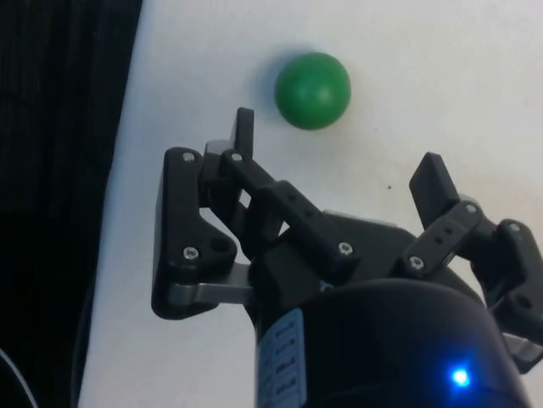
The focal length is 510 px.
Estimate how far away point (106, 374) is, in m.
0.485
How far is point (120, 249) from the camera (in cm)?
40.3
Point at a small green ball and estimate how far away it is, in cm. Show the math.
Location: (314, 84)
Endpoints: (278, 108), (347, 74)
Apparent size = √((347 - 278)² + (108 - 74)²) = 77 px
True size ≈ 4.4 cm
Depth = focal length × true size / apparent size = 510 × 4.4 / 77 = 29.1 cm
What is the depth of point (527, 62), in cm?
30.8
